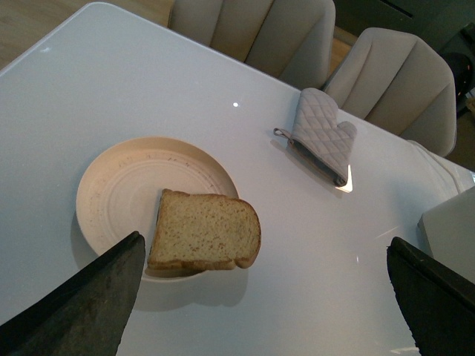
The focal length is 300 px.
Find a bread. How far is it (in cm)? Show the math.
Pixel: (205, 231)
Opposite edges: (156, 228), (259, 239)
Span in pixels = sqrt((259 - 156)^2 + (239 - 228)^2) = 104 px
Actual span: about 13.1 cm
Depth = focal length * actual span / span in pixels = 300 * 13.1 / 104 = 37.8 cm
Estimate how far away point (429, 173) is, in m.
0.79
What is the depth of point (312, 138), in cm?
59.9
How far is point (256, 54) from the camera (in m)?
0.89
